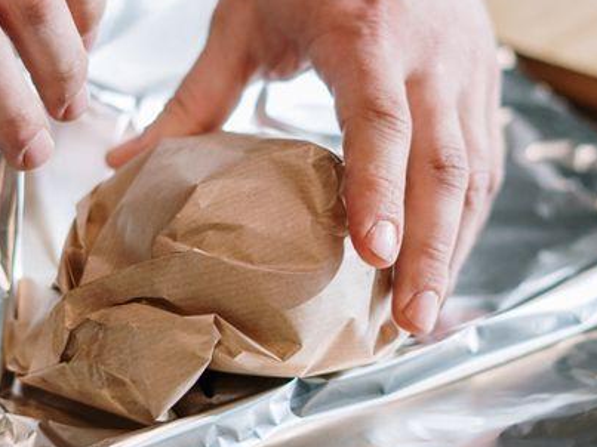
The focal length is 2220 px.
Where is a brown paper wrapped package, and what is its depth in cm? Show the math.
Position in the image: (203, 280)
Endpoints: (8, 341), (345, 234)
Size in the image = √((345 - 8)² + (341 - 234)²) = 354 px
Real size ≈ 11.5 cm
Depth = focal length · real size / size in the image = 2220 · 11.5 / 354 = 72.1 cm
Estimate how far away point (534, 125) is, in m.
0.921
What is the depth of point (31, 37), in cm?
72.1
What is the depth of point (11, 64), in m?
0.717
